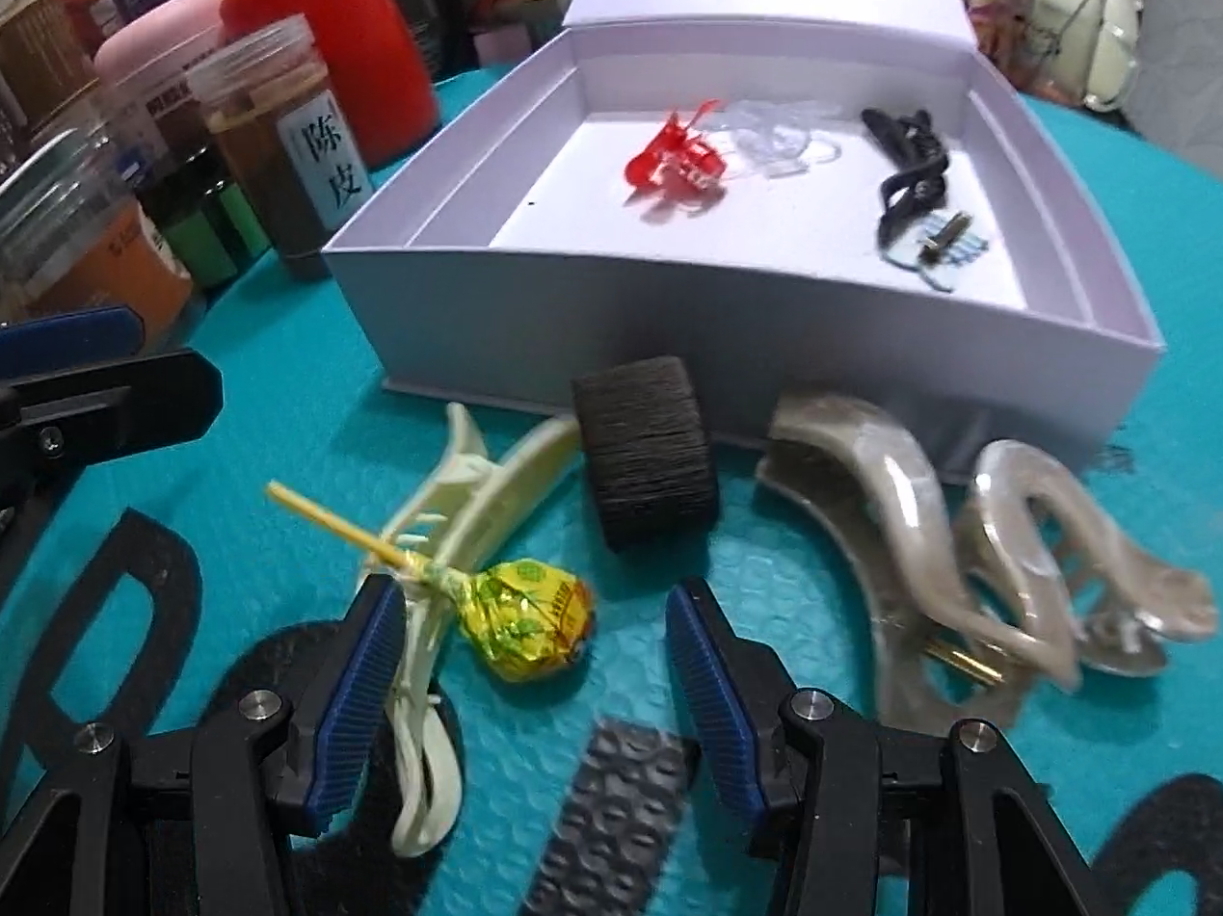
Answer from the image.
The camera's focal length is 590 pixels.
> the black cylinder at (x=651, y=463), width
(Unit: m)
0.025 meters
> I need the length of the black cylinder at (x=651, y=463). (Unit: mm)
37 millimeters
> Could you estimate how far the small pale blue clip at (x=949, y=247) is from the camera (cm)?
17.3 centimeters
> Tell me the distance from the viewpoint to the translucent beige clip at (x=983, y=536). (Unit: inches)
3.5 inches
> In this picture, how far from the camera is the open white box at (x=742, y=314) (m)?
0.120 meters
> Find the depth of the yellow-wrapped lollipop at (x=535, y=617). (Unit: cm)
11.1 centimeters
